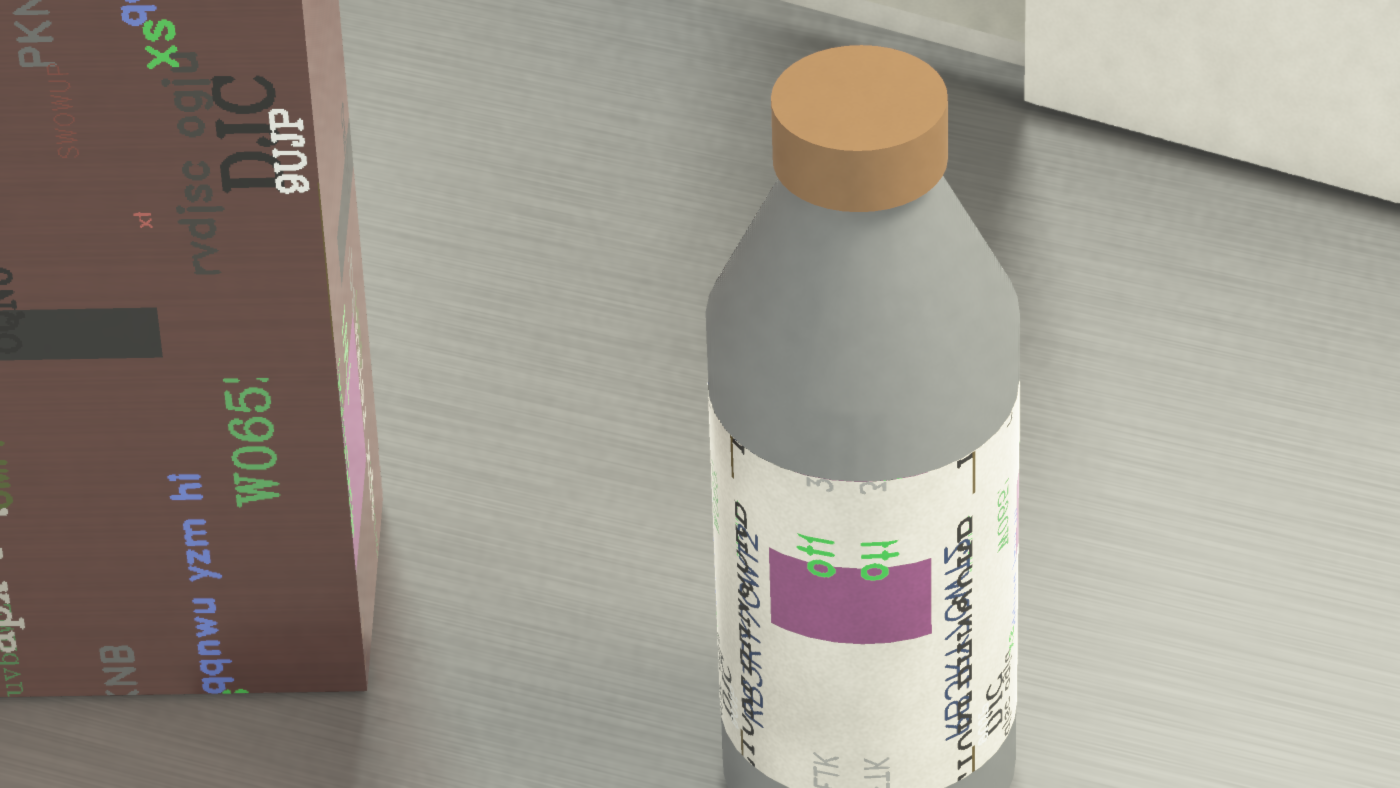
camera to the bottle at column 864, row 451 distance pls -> Around 37.1 inches.
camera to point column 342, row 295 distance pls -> Around 39.6 inches.
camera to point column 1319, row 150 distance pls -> Around 45.2 inches.
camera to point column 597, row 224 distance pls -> Around 45.4 inches.
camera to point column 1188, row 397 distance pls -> Around 43.5 inches.
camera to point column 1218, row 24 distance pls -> Around 44.9 inches.
